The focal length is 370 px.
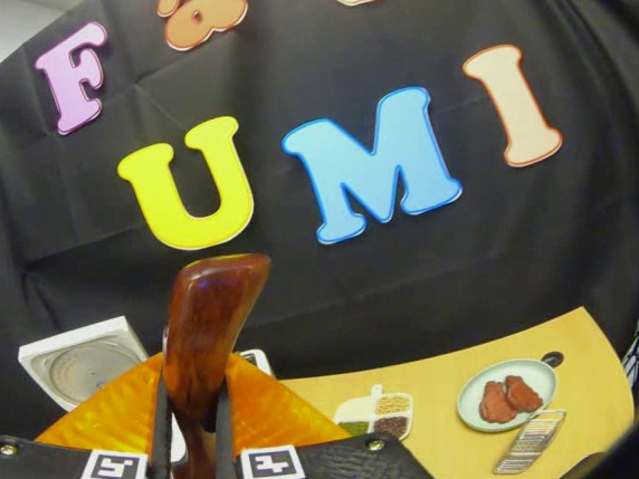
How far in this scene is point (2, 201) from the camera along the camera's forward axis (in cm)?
84.1

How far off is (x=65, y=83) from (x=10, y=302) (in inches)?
33.62

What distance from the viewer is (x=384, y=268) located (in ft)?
2.717

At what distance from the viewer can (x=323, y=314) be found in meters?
0.865

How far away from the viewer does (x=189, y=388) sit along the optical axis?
97mm

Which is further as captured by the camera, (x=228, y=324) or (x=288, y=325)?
(x=288, y=325)

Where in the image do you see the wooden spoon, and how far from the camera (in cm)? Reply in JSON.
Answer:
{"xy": [202, 353], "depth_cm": 9.4}

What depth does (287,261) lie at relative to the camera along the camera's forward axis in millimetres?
831

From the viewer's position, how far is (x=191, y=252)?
0.828 meters

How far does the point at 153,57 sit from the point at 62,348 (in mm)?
784

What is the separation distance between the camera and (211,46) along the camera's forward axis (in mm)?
699

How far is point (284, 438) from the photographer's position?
86 mm

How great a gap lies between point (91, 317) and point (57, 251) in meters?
0.256

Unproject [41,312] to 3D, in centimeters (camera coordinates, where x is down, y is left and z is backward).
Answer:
(31.5, 89.4, -92.2)

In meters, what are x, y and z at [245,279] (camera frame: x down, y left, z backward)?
(0.012, 0.019, -0.092)

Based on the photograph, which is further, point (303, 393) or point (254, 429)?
point (303, 393)

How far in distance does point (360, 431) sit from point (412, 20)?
981 millimetres

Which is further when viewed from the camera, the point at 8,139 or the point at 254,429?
the point at 8,139
